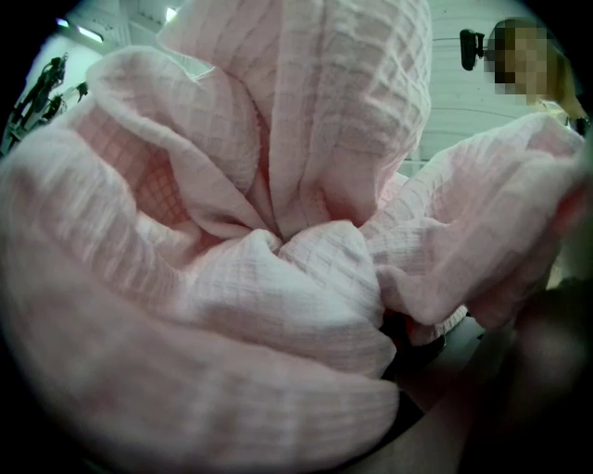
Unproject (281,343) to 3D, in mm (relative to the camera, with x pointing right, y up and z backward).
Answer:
(-9, -54, -60)

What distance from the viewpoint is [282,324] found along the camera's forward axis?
6.0cm

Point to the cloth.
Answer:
(277,231)

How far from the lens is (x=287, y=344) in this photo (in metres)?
0.059

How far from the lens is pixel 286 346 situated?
2.34 inches

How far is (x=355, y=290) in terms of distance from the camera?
6.9 centimetres

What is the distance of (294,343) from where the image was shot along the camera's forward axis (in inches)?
2.33

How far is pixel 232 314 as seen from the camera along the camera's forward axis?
0.064 m

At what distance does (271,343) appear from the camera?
60 mm

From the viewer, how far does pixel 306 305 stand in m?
0.061
